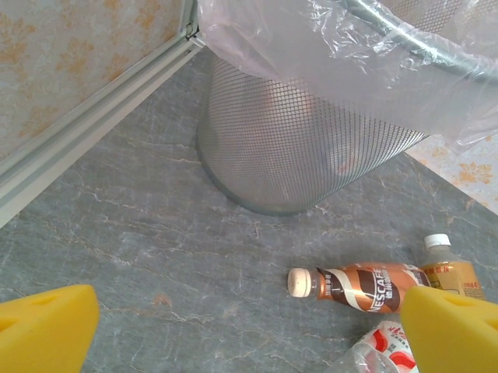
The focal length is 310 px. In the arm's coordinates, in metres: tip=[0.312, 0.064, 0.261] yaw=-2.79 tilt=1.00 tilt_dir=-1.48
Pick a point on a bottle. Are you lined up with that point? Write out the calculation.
Bottle: pixel (367, 287)
Going straight down, the gripper lands at: (159, 336)
Error right in the picture ≈ 0.216 m
Error up in the picture ≈ 0.051 m
Picture right, in the arm's axes = (cos(yaw), sin(yaw)) = (cos(-2.79), sin(-2.79)) = (-0.939, -0.344)
Picture up, in the arm's axes = (-sin(yaw), cos(yaw)) = (0.344, -0.939)
Move = error right * picture right + error up * picture up = 0.216 * (-0.939, -0.344) + 0.051 * (0.344, -0.939) = (-0.185, -0.122) m
Goal = tip + move = (0.312, 0.064) + (-0.185, -0.122) = (0.127, -0.058) m
Length of the move = sqrt((-0.185)^2 + (-0.122)^2) = 0.222 m
Lined up (within 0.02 m)? 0.222 >= 0.02, so no
